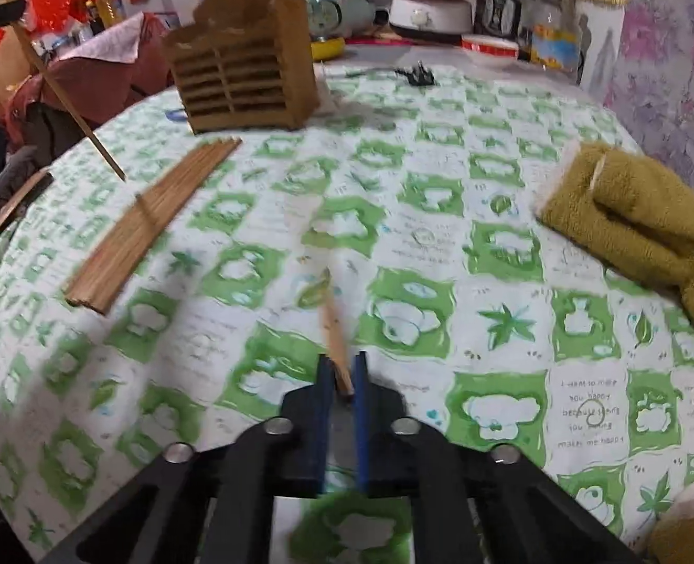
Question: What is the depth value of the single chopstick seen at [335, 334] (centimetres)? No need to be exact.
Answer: approximately 14 cm

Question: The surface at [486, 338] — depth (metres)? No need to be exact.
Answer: approximately 0.13 m

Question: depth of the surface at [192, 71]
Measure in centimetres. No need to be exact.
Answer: approximately 26 cm

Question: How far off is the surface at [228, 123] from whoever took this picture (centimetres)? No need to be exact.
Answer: approximately 31 cm

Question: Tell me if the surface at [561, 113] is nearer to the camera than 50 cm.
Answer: yes

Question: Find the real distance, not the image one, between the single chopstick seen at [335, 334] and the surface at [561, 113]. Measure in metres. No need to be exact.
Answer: approximately 0.41 m

